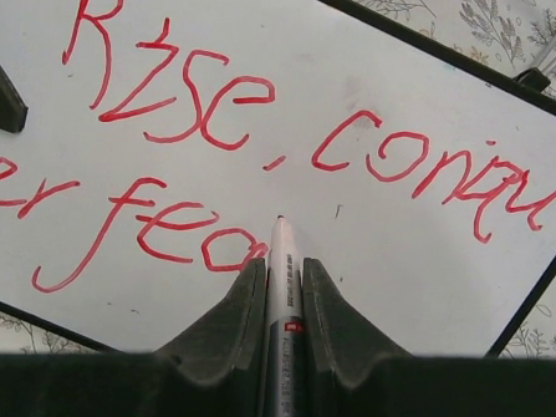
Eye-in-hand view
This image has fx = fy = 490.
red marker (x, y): [281, 290]
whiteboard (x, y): [416, 264]
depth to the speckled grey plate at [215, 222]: not in view
